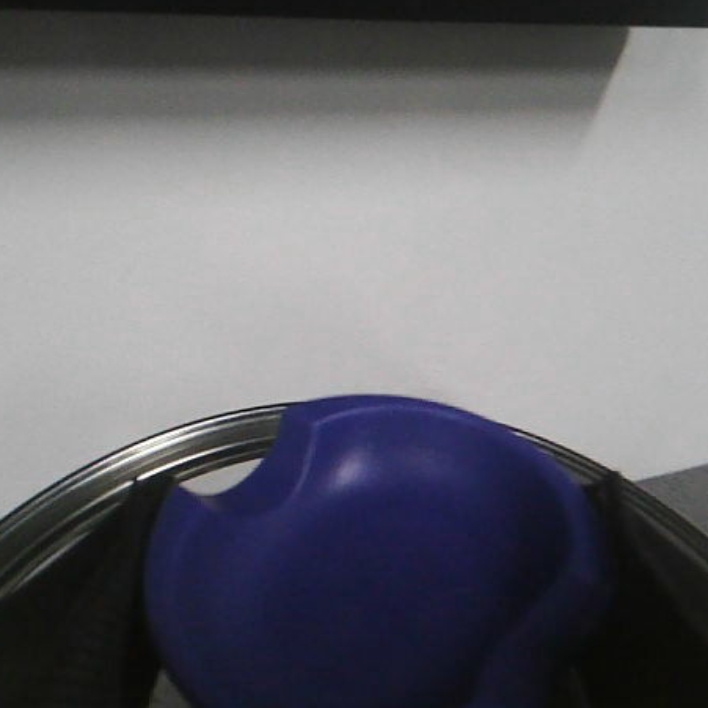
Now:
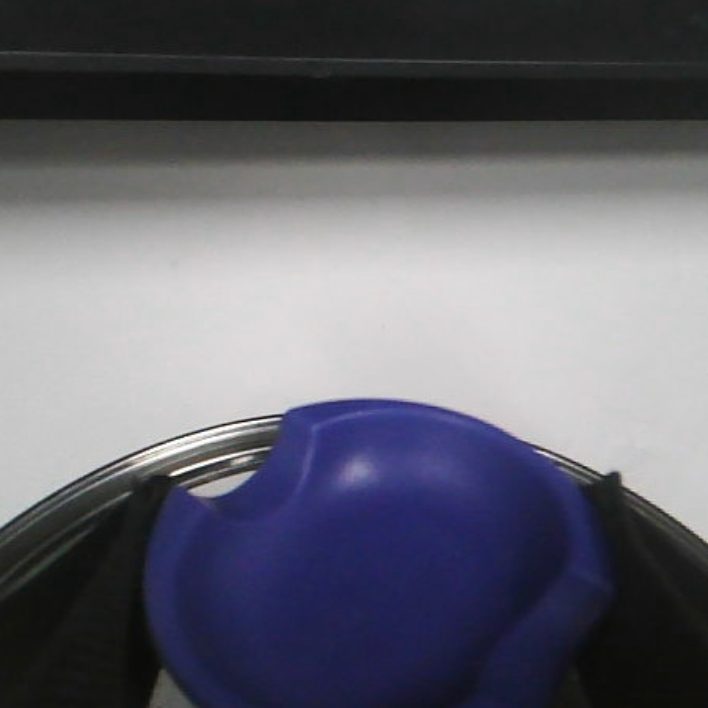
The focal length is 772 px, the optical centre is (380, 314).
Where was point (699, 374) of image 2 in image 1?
[489, 307]
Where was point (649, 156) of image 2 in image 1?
[418, 72]
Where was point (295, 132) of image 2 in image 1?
out of view
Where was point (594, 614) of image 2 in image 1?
on the gripper
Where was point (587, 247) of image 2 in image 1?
[361, 173]
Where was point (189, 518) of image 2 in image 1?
on the gripper
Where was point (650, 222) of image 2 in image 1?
[426, 145]
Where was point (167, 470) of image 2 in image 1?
moved
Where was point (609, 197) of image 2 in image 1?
[380, 117]
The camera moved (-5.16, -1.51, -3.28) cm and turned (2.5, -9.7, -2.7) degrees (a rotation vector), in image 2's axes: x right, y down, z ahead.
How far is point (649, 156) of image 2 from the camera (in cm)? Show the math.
In image 1: (418, 72)
Lens distortion: small
With the camera's turn undone = (418, 72) rotated by (-2.5, 9.7, 2.7) degrees = (561, 108)
Shift in x = 561 - 649 = -88 px
Pixels from centre = 561 - 380 = 181 px
Depth = (focal length × move right - pixels from centre × move ahead) / shift = (772 × (-5.16) - 181 × (-3.28)) / (-88) = (-3983.52 - (-593.68)) / (-88) = -3389.84 / (-88) = 38.5 cm
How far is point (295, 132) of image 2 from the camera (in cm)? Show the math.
In image 1: out of view, so can't triangulate
Depth by eye ≈ 35.1 cm
